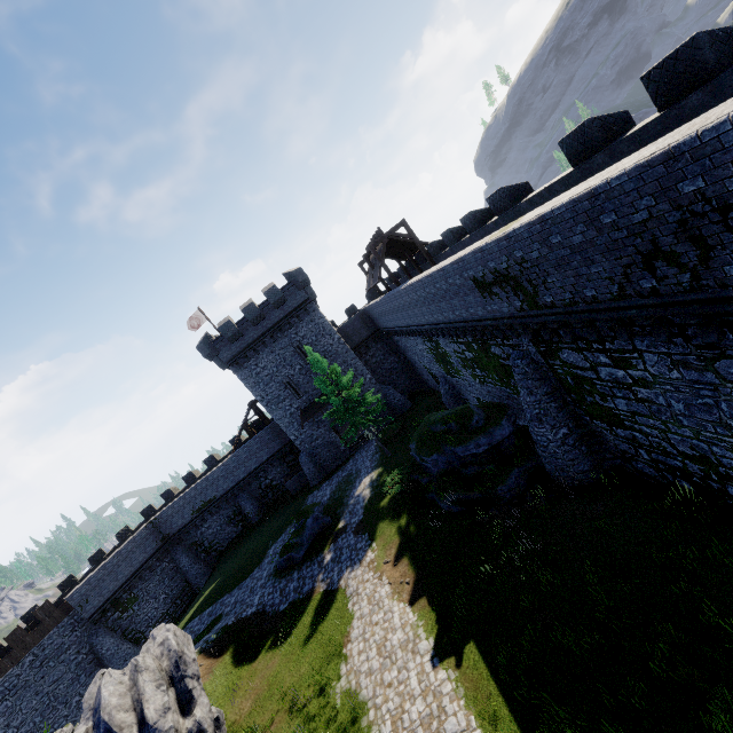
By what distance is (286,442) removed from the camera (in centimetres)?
3819

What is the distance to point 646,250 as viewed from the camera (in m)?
6.57

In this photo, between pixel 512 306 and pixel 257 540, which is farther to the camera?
pixel 257 540

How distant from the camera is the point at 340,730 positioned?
40.9ft

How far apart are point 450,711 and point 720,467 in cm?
1022

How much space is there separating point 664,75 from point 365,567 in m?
21.4

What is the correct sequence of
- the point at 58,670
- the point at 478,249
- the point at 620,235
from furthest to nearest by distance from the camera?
the point at 58,670
the point at 478,249
the point at 620,235

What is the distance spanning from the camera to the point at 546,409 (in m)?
14.5

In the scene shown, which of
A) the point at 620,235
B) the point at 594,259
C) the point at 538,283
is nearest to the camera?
the point at 620,235

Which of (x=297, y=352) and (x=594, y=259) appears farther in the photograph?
(x=297, y=352)

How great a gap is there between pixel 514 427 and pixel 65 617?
130 feet

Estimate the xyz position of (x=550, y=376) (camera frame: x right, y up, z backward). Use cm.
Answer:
(707, -37, -1409)

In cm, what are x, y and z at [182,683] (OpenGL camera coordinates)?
(-638, -1098, -1271)

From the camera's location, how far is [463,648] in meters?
12.3

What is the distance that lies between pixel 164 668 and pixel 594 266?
18156 millimetres

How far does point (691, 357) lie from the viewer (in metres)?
7.99

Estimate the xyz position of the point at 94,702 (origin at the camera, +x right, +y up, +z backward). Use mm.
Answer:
(-9005, -11128, -12133)

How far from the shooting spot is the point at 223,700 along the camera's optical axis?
16625 millimetres

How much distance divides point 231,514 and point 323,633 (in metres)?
24.8

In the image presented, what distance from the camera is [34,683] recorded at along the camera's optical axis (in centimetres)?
2859

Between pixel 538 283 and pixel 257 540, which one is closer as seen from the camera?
pixel 538 283

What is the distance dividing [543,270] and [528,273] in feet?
2.01

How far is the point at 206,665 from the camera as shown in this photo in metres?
18.6
